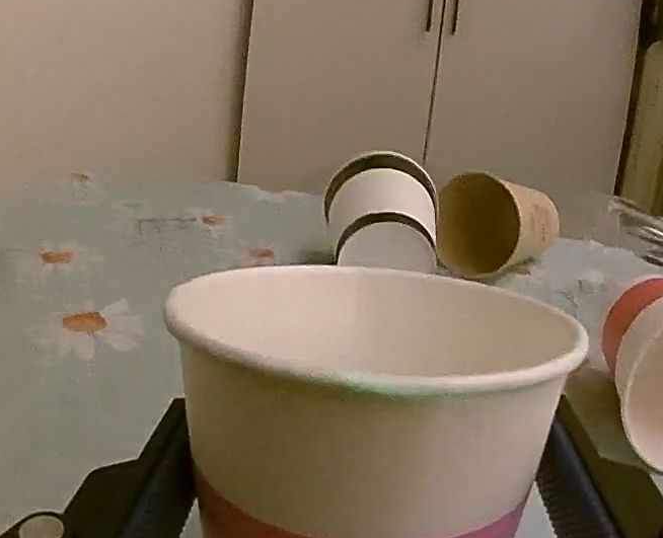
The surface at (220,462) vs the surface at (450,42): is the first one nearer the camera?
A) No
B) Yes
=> B
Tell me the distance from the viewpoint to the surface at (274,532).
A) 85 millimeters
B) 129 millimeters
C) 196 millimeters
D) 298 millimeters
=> A
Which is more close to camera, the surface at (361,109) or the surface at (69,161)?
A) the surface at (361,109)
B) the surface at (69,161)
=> B
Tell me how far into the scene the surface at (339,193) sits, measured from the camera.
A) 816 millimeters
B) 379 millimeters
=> B
